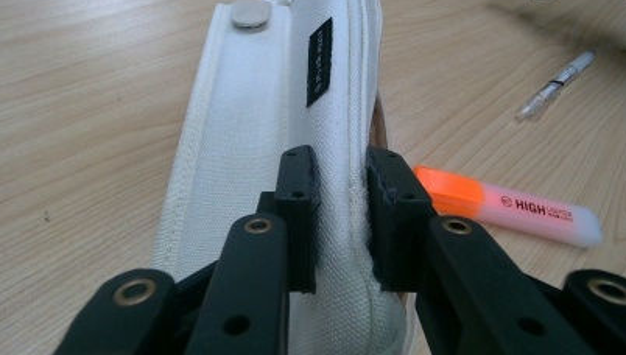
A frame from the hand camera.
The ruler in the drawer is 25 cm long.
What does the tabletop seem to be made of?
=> Wood or wood-effect laminate
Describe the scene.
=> A black two-fingered gripper is closed around a white fabric case with a small black label. To the right, an orange and pink highlighter and a slim pen lie on a light wood-grain table.
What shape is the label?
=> Rectangular
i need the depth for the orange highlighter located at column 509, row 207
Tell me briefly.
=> Around 0.198 meters.
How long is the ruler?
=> The ruler is 25 cm long.
